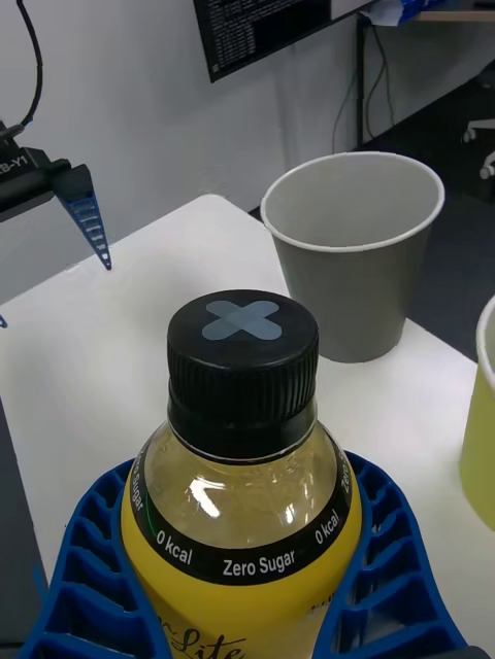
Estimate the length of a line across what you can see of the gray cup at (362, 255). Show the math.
Physical size ≈ 18.7 cm
Edges: (265, 225), (417, 273)
Size in pixels = sqrt((417 - 265)^2 + (273 - 225)^2) = 159 px
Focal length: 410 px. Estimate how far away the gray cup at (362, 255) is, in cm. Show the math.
Depth = focal length * physical size / size in pixels = 410 * 18.7 / 159 = 48.2 cm
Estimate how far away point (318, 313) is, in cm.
52.2
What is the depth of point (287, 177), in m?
0.531
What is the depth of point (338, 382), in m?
0.575
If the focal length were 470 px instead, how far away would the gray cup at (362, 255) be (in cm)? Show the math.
Depth = focal length * physical size / size in pixels = 470 * 18.7 / 159 = 55.3 cm
